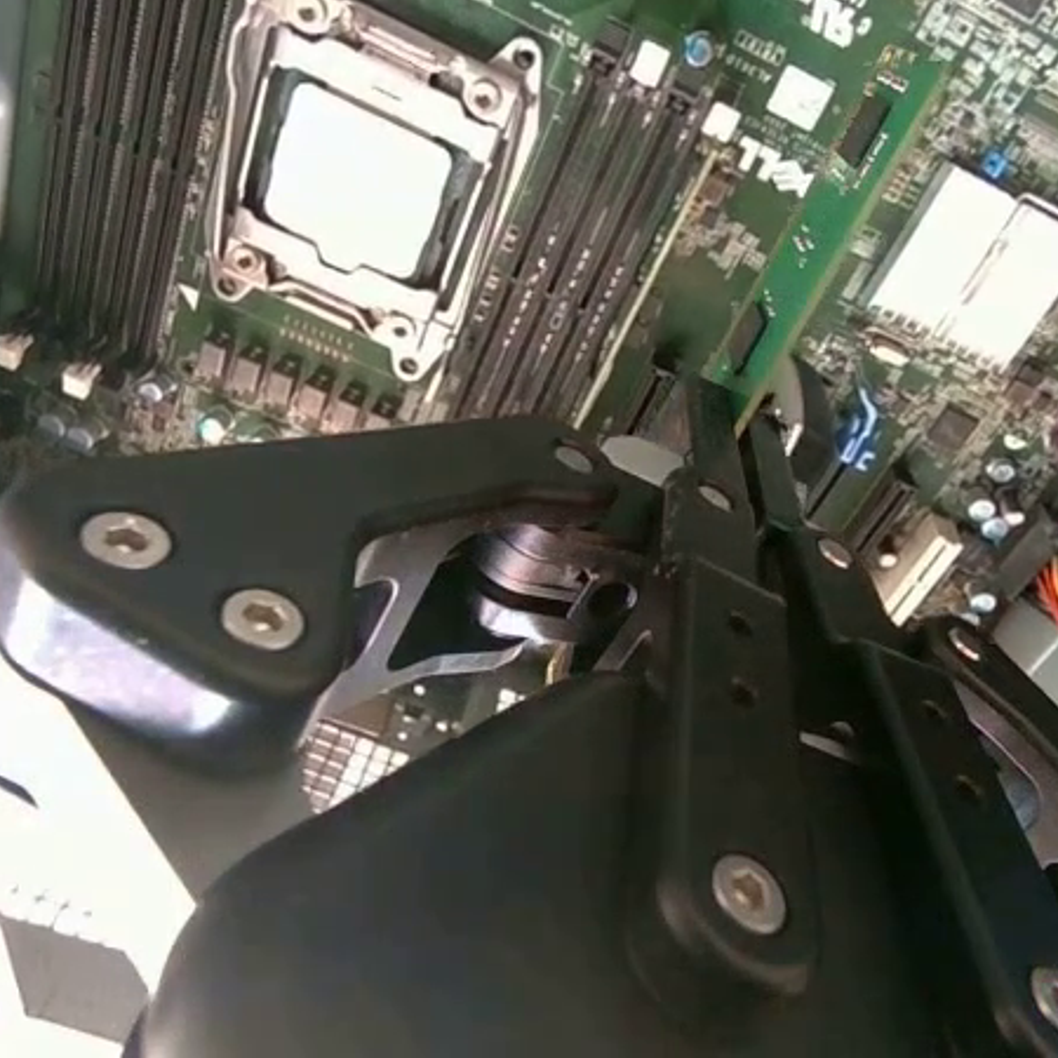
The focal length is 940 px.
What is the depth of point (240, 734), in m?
0.070
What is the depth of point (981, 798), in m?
0.086
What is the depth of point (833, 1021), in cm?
6.6
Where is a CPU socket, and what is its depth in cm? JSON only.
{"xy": [377, 146], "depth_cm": 24.0}
